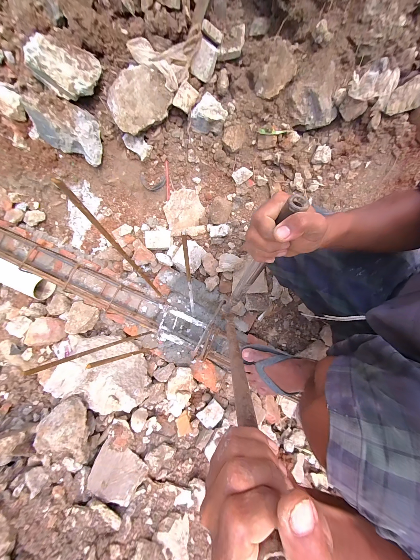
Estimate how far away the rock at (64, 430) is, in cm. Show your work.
Edges: (77, 396), (77, 462)
True size ~ 17.5 cm
Apparent size = 462 - 396 = 66 px
Focal length ~ 210 px
Distance = focal length * true size / apparent size = 210 * 17.5 / 66 = 55.7 cm
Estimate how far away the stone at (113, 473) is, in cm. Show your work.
Edges: (130, 449), (103, 502)
True size ~ 15.9 cm
Apparent size = sqrt((130 - 103)**2 + (502 - 449)**2) = 59 px
Distance = focal length * true size / apparent size = 210 * 15.9 / 59 = 56.6 cm
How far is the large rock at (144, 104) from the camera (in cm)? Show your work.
Edges: (109, 110), (165, 79)
True size ~ 20.6 cm
Apparent size = sqrt((165 - 109)**2 + (110 - 79)**2) = 64 px
Distance = focal length * true size / apparent size = 210 * 20.6 / 64 = 67.6 cm
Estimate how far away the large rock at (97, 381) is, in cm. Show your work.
Edges: (41, 377), (150, 378)
True size ~ 33.4 cm
Apparent size = sqrt((150 - 41)**2 + (378 - 377)**2) = 109 px
Distance = focal length * true size / apparent size = 210 * 33.4 / 109 = 64.3 cm
